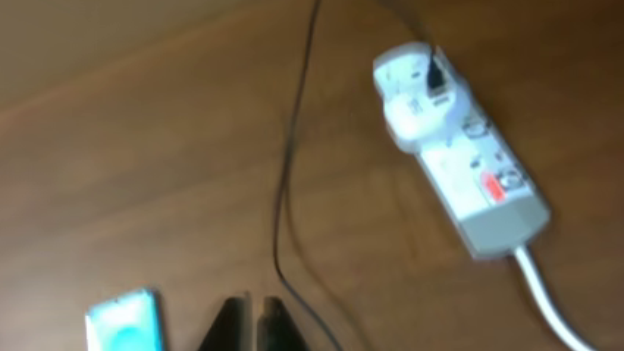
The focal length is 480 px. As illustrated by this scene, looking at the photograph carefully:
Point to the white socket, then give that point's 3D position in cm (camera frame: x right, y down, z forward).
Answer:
[472, 168], at (12.9, -0.7, 40.9)

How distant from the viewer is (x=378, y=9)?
0.528 meters

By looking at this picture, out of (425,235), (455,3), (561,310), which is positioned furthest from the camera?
(455,3)

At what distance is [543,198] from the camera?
414mm

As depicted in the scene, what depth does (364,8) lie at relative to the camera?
531 millimetres

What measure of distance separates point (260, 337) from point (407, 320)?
0.121 meters

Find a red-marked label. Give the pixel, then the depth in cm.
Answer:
(495,188), 39.9 cm

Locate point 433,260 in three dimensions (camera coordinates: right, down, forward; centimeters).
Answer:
(9.8, 6.9, 41.0)

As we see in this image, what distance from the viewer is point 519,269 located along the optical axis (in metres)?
0.396

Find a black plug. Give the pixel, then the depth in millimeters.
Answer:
[432, 68], 428 millimeters

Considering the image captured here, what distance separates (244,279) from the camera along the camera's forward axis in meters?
0.432

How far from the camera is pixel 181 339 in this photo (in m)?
0.420

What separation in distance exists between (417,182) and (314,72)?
163 mm

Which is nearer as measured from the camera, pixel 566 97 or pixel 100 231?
pixel 566 97

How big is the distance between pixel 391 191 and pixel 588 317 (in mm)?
168

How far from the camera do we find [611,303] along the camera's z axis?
376 millimetres

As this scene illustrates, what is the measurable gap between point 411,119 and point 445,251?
112 mm

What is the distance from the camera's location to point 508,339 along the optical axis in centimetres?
37.8

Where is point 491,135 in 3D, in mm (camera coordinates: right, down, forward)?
(150, -35, 423)
